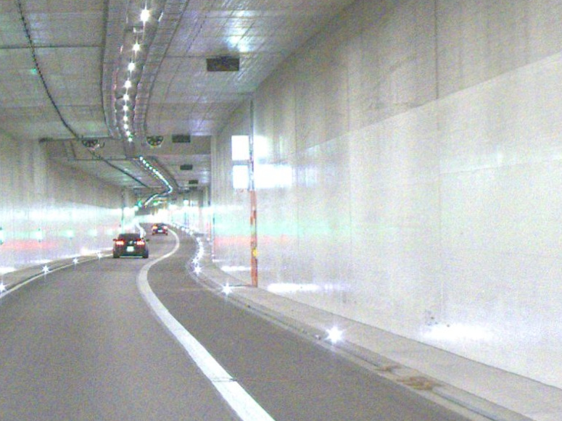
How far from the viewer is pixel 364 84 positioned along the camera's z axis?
41048 mm

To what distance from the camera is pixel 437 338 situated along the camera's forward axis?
3179 cm

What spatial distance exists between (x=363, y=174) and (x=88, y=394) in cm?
1993

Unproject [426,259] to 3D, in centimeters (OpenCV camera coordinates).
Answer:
(195, 66, 3381)

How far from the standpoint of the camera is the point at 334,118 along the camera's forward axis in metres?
46.0

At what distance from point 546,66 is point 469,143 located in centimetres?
511

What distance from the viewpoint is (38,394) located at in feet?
72.7

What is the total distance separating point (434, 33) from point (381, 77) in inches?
249

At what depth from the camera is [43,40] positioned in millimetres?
46650

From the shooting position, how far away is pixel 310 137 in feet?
171

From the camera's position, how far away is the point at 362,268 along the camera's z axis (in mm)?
41936

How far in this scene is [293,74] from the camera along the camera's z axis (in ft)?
186

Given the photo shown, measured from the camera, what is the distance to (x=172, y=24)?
43371 mm

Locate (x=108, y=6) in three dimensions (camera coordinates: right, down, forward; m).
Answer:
(-2.77, -3.26, 39.89)

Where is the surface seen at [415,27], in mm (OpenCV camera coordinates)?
(1855, -2508, 34557)
